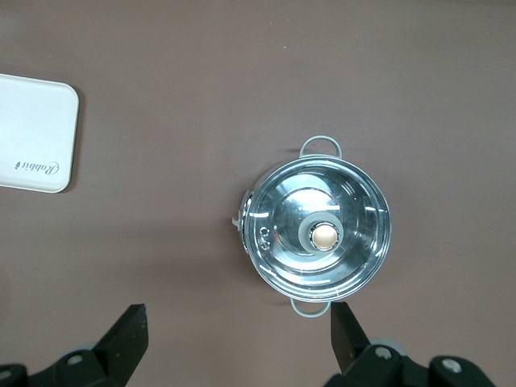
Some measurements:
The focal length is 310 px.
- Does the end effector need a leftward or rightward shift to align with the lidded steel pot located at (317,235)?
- Right
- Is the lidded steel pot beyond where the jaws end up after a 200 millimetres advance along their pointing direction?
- Yes
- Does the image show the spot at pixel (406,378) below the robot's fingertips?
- Yes
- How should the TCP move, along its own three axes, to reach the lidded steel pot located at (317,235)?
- Right 99 millimetres, down 36 millimetres and forward 298 millimetres
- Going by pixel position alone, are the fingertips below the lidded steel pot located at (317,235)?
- Yes
